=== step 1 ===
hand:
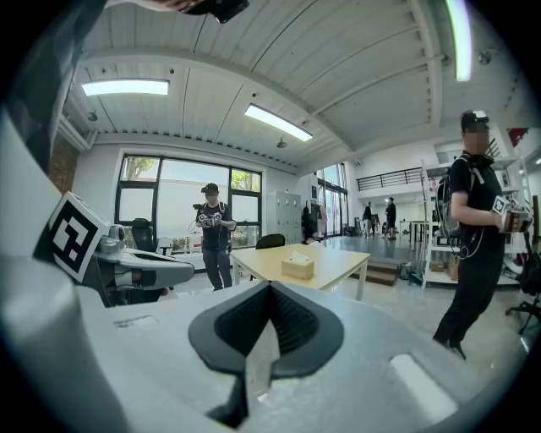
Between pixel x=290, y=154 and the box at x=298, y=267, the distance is 3.14 m.
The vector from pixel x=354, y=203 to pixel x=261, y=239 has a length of 4.98 m.
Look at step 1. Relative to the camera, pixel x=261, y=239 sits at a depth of 1.45 m.
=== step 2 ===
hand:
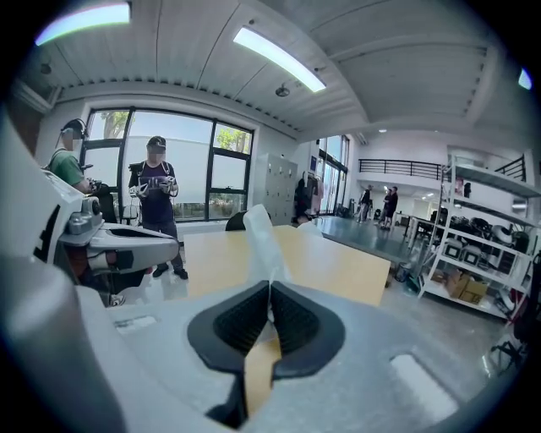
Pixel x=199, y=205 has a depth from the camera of 2.37 m.
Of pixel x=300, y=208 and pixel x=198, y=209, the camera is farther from pixel x=300, y=208.
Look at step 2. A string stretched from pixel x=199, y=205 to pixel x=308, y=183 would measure 2.72 m.
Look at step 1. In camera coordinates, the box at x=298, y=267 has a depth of 0.64 m.
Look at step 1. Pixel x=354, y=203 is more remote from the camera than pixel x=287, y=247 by 3.27 m.
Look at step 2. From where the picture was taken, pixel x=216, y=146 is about 2.25 m away.
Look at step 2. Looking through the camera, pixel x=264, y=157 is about 2.36 m away.
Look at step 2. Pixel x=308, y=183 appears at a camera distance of 3.36 m.
